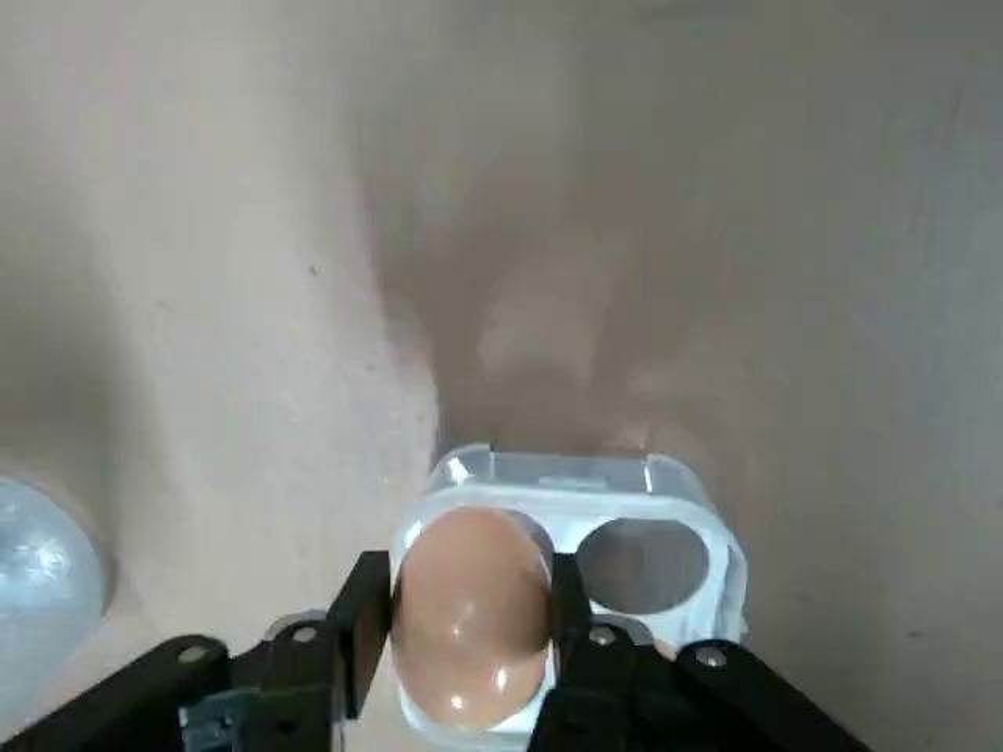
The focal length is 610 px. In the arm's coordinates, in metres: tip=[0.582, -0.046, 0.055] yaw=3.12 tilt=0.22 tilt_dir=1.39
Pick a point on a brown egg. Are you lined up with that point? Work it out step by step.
Brown egg: pixel (469, 583)
Going straight down, the gripper lands at: (472, 581)
Offset right in the image ≈ 0.001 m
Offset up in the image ≈ 0.011 m
Image right, in the arm's axes = (cos(yaw), sin(yaw)) = (cos(3.12), sin(3.12)) = (-1.000, 0.022)
Image up, in the arm's axes = (-sin(yaw), cos(yaw)) = (-0.022, -1.000)
Move = offset right · image right + offset up · image up = 0.001 · (-1.000, 0.022) + 0.011 · (-0.022, -1.000) = (-0.001, -0.011) m
Goal = tip + move = (0.582, -0.046) + (-0.001, -0.011) = (0.581, -0.057) m
Length of the move = √((-0.001)² + (-0.011)²) = 0.011 m
Lined up (within 0.02 m)? 0.011 < 0.02, so yes
